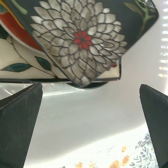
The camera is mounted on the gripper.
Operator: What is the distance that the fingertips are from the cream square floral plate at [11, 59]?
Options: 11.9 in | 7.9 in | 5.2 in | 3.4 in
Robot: 5.2 in
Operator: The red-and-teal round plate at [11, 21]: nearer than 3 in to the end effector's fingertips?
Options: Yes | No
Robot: No
